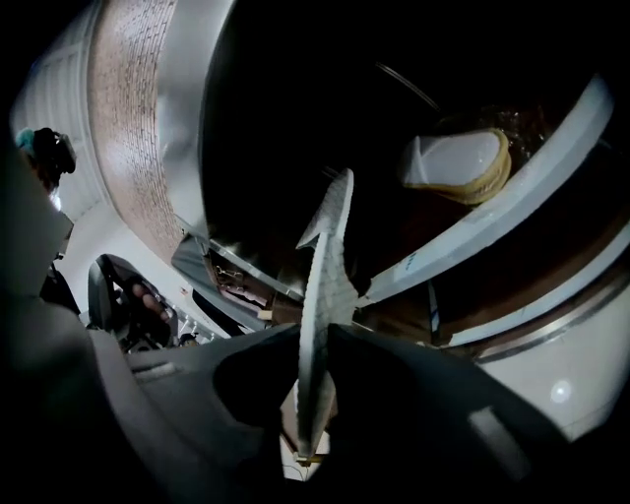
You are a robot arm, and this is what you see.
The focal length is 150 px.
When the point at (408, 280) and the point at (325, 248) are compared by camera distance, the farther is the point at (408, 280).
The distance between the lens and the point at (409, 270) is 6.1 inches.
Looking at the point at (454, 262) and the point at (318, 355), what sits nearer the lens is the point at (318, 355).
From the point at (325, 248) to the point at (408, 280) it is 4.6 inches.
The camera is separated from the point at (184, 240) by 22.9 inches.
